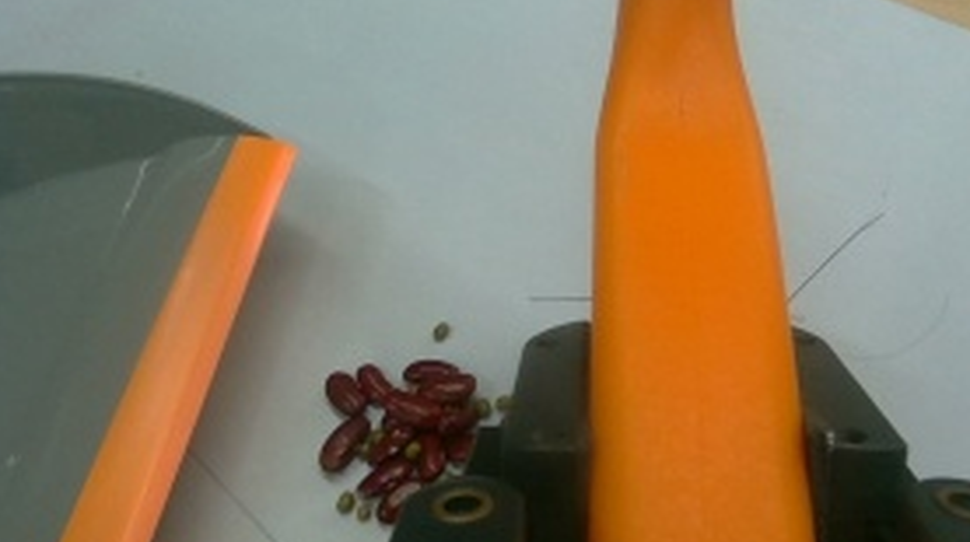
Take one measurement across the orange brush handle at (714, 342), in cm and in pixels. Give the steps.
Physical size ≈ 2.3 cm
Endpoints: (593, 342), (789, 342)
Size in pixels = 789 − 593 = 196 px
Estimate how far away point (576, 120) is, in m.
0.277
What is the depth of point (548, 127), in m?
0.275
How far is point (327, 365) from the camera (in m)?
0.221
